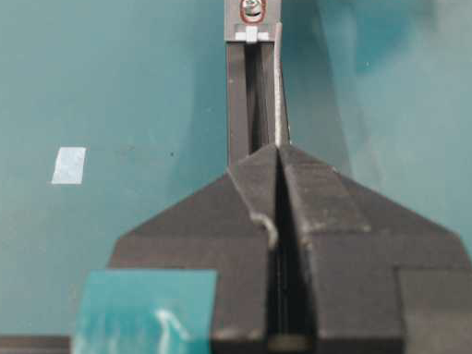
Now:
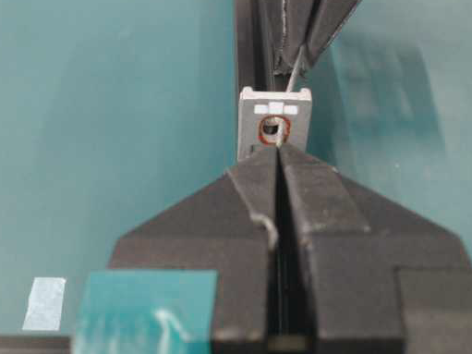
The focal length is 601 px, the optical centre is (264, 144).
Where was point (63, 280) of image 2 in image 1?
[83, 149]
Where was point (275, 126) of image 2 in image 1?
[253, 5]
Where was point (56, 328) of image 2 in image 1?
[79, 182]
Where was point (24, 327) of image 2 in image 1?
[52, 181]
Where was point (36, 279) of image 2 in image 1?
[61, 148]
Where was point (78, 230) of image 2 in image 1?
[96, 114]
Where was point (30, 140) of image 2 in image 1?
[54, 50]
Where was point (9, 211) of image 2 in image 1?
[38, 100]
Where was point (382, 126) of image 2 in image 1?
[357, 37]
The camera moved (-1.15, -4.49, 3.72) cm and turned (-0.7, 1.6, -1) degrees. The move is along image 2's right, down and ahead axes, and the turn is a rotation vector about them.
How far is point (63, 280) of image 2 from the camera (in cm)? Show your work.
Match in image 1: (83, 149)
Lens distortion: small
Without the rotation = (83, 149) rotated by (0.7, -1.6, 1) degrees = (65, 138)
Parallax in y = 138 - 280 = -142 px
Pixels from centre = 138 - 144 = -6 px
Depth = (focal length × move down - pixels from centre × move ahead) / parallax = (601 × (-4.49) - (-6) × 3.72) / (-142) = (-2698.49 - (-22.32)) / (-142) = -2676.17 / (-142) = 18.8 cm
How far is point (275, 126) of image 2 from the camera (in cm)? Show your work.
Match in image 1: (253, 5)
Lens distortion: small
Without the rotation = (253, 5) rotated by (0.7, -1.6, 1) degrees = (239, -3)
Parallax in y = -3 - 126 = -129 px
Pixels from centre = -3 - 144 = -147 px
Depth = (focal length × move down - pixels from centre × move ahead) / parallax = (601 × (-4.49) - (-147) × 3.72) / (-129) = (-2698.49 - (-546.84)) / (-129) = -2151.65 / (-129) = 16.7 cm
